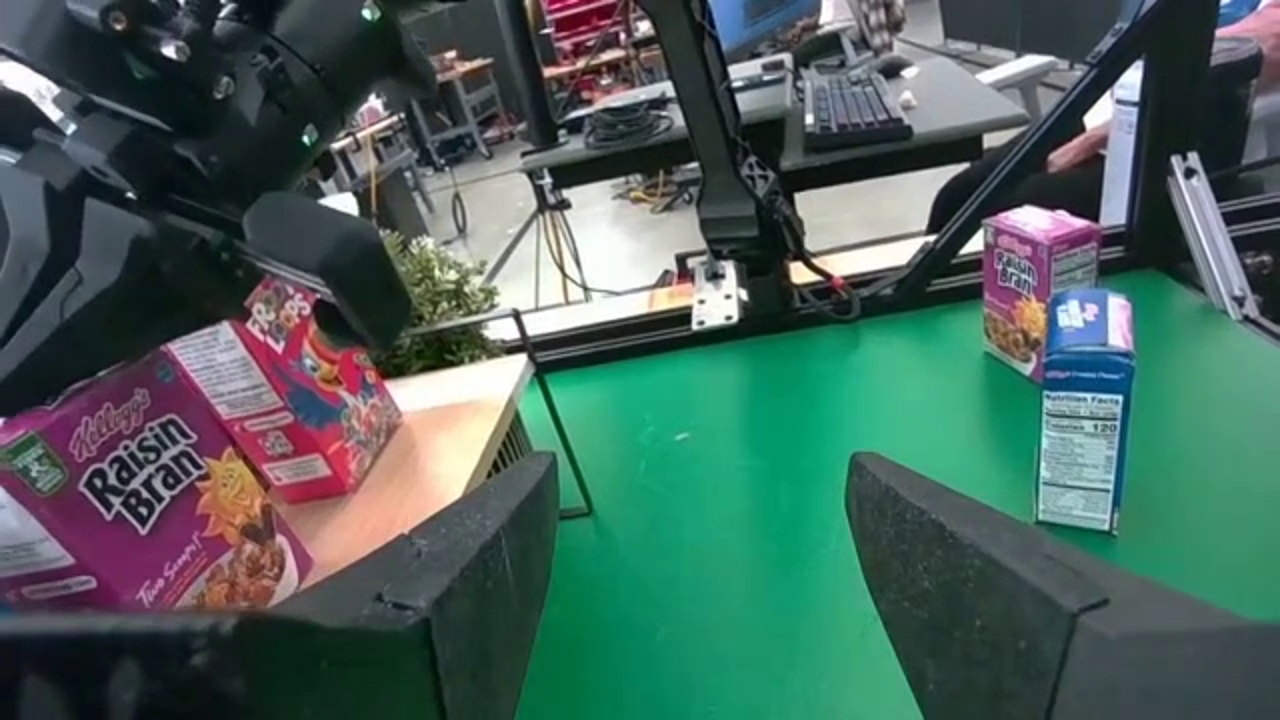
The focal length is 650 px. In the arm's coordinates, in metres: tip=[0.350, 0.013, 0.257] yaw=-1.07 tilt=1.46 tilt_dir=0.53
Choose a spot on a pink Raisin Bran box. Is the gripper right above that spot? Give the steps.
Pink Raisin Bran box: pixel (145, 529)
Going straight down, the gripper lands: below the picture
Offset right in the picture ≈ -0.203 m
Offset up in the picture ≈ 0.087 m
Picture right, in the arm's axes = (cos(yaw), sin(yaw)) = (cos(-1.07), sin(-1.07)) = (0.480, -0.877)
Picture up, in the arm's axes = (-sin(yaw), cos(yaw)) = (0.877, 0.480)
Move = offset right × picture right + offset up × picture up = -0.203 × (0.480, -0.877) + 0.087 × (0.877, 0.480) = (-0.021, 0.220) m
Target = tip + move = (0.350, 0.013) + (-0.021, 0.220) = (0.329, 0.233) m
Distance to move = √((-0.021)² + 0.220²) = 0.221 m
Lined up (within 0.02 m)? 0.221 ≥ 0.02, so no
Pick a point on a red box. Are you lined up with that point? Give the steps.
Red box: pixel (295, 391)
Going straight down, the gripper lands: below the picture
Offset right in the picture ≈ -0.199 m
Offset up in the picture ≈ 0.188 m
Picture right, in the arm's axes = (cos(yaw), sin(yaw)) = (cos(-1.07), sin(-1.07)) = (0.480, -0.877)
Picture up, in the arm's axes = (-sin(yaw), cos(yaw)) = (0.877, 0.480)
Move = offset right × picture right + offset up × picture up = -0.199 × (0.480, -0.877) + 0.188 × (0.877, 0.480) = (0.069, 0.265) m
Target = tip + move = (0.350, 0.013) + (0.069, 0.265) = (0.419, 0.278) m
Distance to move = √(0.069² + 0.265²) = 0.274 m
Lined up (within 0.02 m)? 0.274 ≥ 0.02, so no
